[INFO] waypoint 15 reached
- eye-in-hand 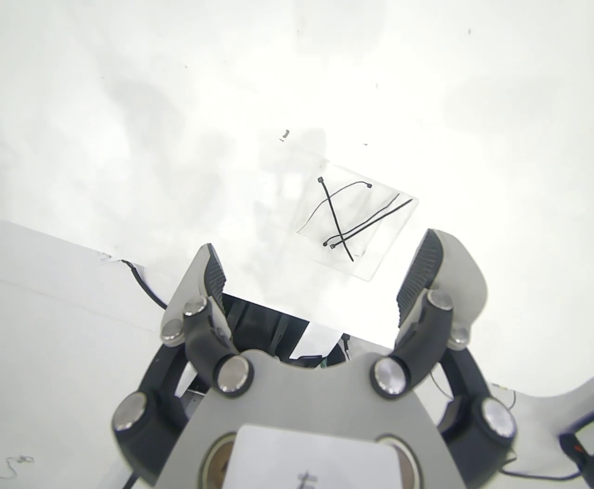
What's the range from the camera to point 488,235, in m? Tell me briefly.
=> 0.226 m.
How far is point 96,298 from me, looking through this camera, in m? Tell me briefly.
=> 1.126 m from the camera.
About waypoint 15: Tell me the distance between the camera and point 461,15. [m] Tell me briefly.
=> Around 0.160 m.
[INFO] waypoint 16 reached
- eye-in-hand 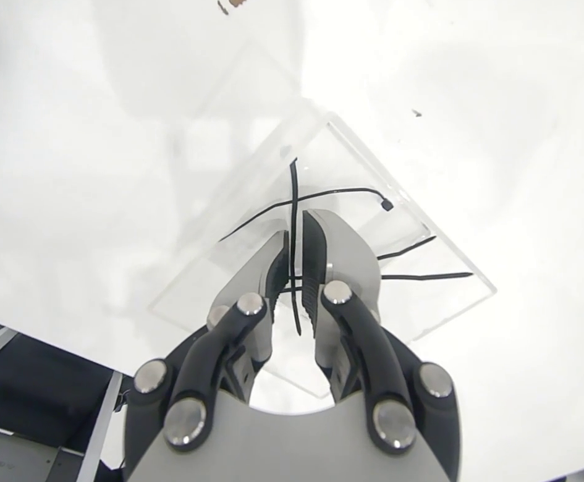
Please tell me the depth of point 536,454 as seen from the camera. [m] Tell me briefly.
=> Close to 0.283 m.
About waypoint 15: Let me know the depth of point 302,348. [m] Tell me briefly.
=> Estimated at 0.733 m.
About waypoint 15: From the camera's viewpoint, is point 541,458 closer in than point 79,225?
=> No
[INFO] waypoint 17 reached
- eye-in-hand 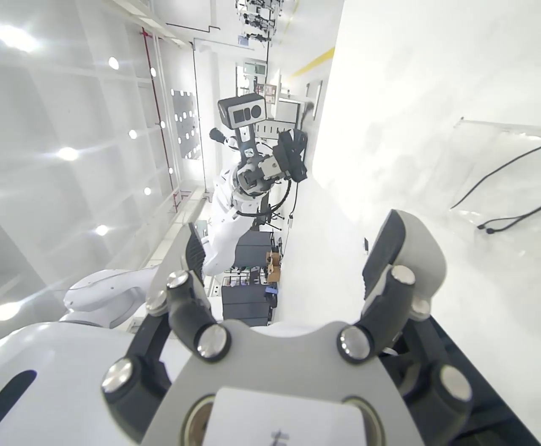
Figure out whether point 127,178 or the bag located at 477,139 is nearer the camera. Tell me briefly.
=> The bag located at 477,139, by the look of it.
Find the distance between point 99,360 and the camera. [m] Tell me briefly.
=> Estimated at 0.302 m.
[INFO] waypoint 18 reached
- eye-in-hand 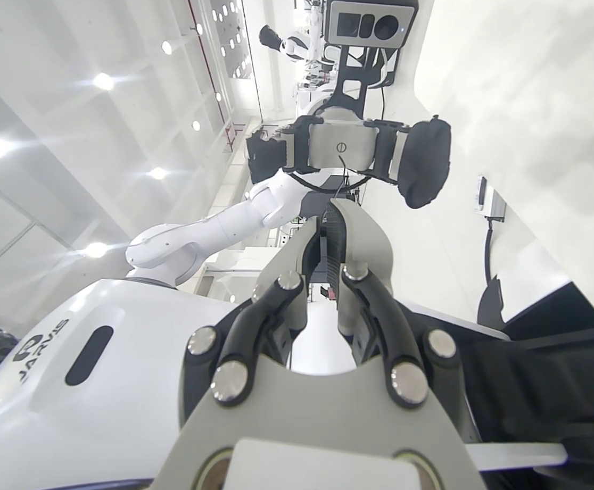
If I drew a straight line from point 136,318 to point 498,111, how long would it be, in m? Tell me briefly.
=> Straight line: 0.572 m.
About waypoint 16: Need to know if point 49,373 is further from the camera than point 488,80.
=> Yes
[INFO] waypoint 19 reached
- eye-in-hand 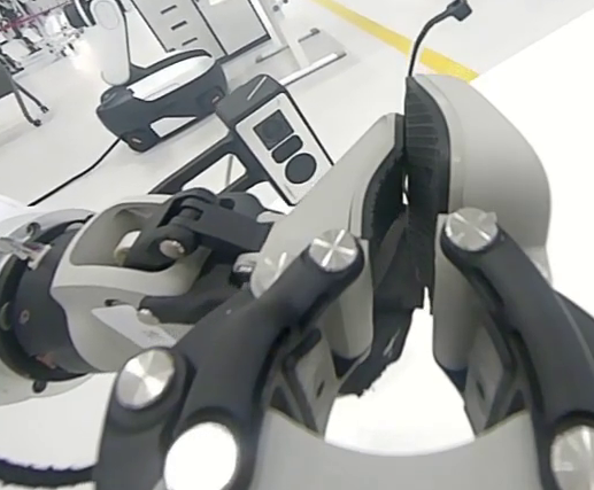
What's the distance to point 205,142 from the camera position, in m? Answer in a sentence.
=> I'd say 2.683 m.
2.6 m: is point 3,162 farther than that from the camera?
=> Yes
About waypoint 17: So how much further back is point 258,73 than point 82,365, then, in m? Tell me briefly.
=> 5.677 m, approximately.
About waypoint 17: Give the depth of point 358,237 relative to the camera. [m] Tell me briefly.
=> 1.540 m, roughly.
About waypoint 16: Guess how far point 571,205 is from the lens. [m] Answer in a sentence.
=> Point 571,205 sits about 0.134 m away.
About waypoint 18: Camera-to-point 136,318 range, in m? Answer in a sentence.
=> I'd estimate 0.402 m.
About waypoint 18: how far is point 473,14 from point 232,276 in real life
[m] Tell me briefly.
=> Close to 6.414 m.
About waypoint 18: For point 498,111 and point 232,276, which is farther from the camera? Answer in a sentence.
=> The more distant is point 232,276.
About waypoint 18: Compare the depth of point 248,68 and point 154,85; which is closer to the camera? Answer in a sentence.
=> It's point 154,85.
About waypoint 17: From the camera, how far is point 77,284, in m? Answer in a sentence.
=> The camera is 0.450 m from point 77,284.
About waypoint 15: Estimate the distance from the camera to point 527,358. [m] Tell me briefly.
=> 0.286 m, roughly.
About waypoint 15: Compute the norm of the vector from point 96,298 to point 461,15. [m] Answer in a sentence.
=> It comes to 1.710 m.
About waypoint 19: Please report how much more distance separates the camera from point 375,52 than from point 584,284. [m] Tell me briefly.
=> Around 2.161 m, I think.
